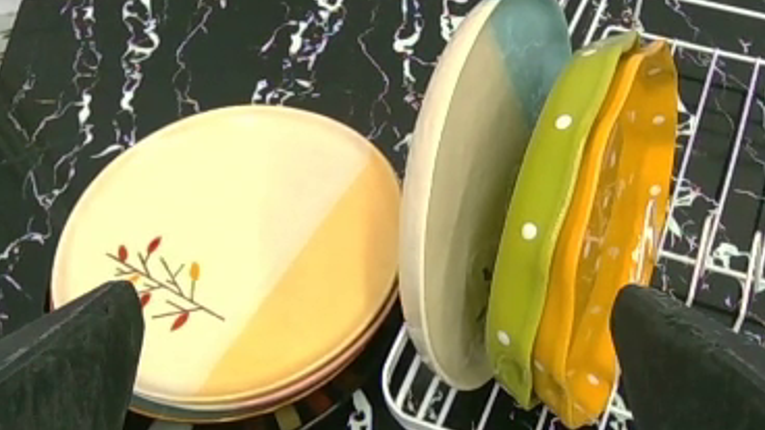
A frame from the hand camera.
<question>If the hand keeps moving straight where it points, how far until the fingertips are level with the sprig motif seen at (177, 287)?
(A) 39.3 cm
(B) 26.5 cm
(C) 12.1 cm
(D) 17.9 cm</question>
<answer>(D)</answer>
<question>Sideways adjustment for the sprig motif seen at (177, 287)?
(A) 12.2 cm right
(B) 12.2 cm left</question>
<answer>(B)</answer>
